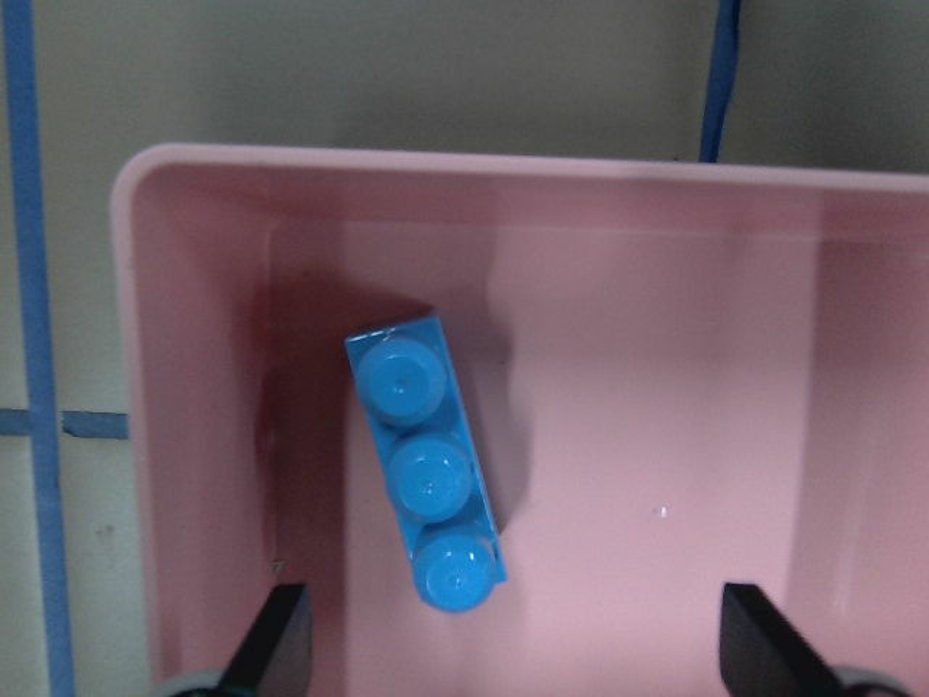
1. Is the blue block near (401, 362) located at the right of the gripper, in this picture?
no
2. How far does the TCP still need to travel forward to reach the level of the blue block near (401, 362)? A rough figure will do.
4 centimeters
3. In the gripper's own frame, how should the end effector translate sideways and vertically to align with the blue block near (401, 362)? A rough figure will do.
3 centimeters left and 5 centimeters up
